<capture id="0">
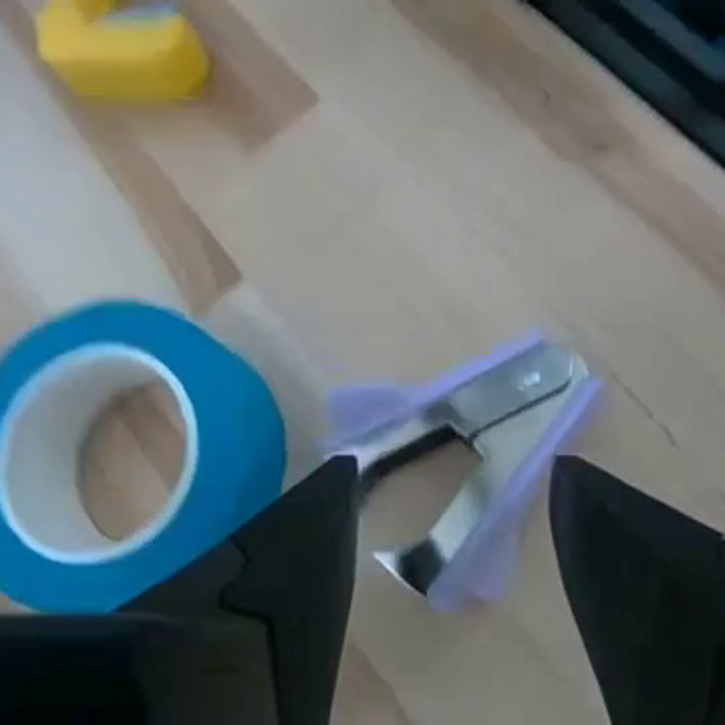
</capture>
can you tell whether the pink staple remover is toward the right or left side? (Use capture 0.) right
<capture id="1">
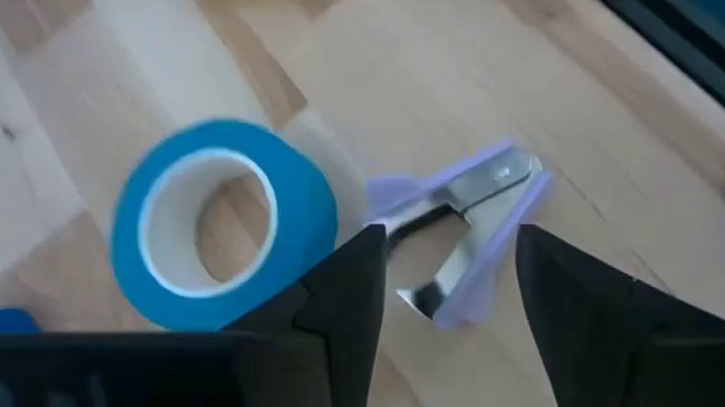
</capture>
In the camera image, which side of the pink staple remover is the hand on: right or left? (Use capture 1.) left
